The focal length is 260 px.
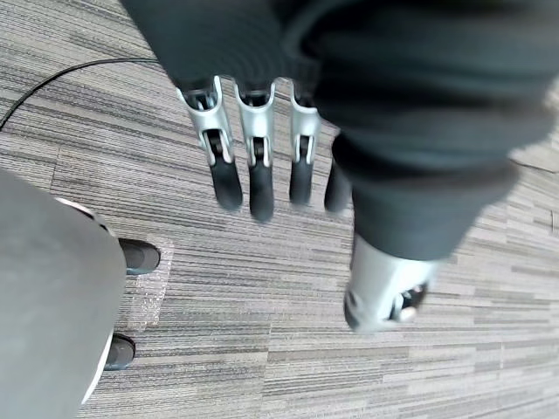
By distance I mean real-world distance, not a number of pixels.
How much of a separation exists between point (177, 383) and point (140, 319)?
0.158m

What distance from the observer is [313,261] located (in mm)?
692

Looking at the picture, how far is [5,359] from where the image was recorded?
136mm

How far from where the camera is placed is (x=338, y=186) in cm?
16.1

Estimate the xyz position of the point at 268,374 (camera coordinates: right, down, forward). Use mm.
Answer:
(-44, 371, 630)

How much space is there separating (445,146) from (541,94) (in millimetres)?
29

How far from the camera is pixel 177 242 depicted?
56.2 cm

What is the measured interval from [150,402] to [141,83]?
0.646 m

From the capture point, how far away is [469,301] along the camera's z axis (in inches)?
37.88

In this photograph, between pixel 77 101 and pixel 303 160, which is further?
pixel 77 101

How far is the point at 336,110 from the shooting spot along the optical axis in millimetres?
67

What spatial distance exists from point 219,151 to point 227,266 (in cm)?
49.5

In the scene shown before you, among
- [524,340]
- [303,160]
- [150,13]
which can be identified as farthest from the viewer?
[524,340]

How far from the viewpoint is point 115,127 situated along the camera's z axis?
0.525m

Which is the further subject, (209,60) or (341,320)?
(341,320)

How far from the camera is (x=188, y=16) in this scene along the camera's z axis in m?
0.064

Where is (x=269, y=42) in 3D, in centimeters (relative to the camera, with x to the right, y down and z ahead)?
(-0.5, -4.4, 6.7)

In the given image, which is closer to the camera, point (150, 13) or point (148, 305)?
point (150, 13)

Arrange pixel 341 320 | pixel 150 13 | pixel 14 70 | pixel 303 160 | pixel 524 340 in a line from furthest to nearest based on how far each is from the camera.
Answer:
pixel 524 340, pixel 341 320, pixel 14 70, pixel 303 160, pixel 150 13

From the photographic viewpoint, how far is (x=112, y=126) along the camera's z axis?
0.522 meters

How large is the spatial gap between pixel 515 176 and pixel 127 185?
0.594 metres

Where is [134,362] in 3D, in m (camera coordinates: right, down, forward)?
(-0.300, 0.286, 0.523)

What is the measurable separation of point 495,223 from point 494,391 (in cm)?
63.7
